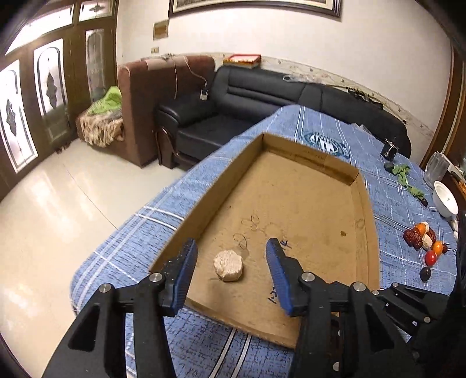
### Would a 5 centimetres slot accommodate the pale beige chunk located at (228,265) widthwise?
yes

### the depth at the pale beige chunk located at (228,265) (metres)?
0.150 metres

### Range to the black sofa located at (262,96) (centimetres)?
127.1 centimetres

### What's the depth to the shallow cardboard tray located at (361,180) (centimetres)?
25.3 centimetres

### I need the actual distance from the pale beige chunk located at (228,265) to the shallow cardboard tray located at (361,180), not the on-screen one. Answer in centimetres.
26.7 centimetres

